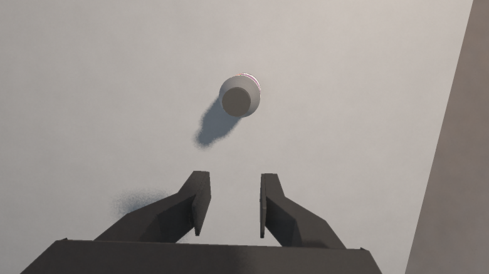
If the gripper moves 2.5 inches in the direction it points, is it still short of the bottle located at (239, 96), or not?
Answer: yep
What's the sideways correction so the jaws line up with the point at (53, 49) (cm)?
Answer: left by 29.9
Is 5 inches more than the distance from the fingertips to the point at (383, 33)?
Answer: nope
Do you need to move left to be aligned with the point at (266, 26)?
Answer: nope
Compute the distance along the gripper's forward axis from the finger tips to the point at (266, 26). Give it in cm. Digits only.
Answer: 23.4
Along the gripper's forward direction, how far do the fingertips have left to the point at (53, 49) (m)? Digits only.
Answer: 0.239
